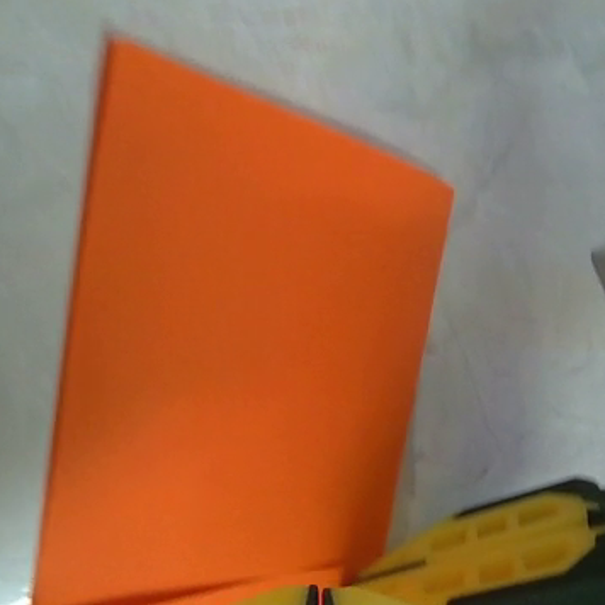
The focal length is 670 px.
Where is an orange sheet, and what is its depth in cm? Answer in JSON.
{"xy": [262, 248], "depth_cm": 13.6}
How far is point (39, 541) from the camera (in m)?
0.111
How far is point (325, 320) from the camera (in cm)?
15.2
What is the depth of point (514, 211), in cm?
20.3
